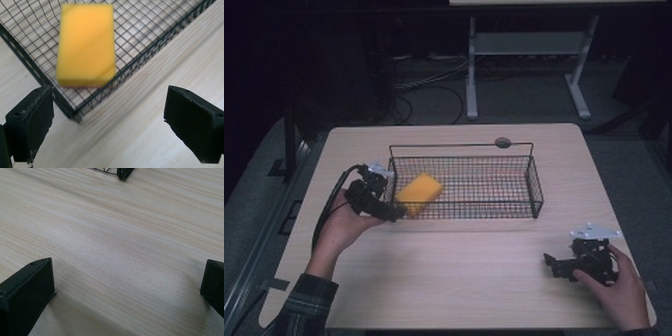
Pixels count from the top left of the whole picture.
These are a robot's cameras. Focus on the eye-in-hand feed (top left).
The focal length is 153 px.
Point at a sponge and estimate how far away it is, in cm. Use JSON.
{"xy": [87, 43], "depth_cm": 18.5}
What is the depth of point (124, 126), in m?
0.188
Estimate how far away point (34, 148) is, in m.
0.070
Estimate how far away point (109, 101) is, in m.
0.197
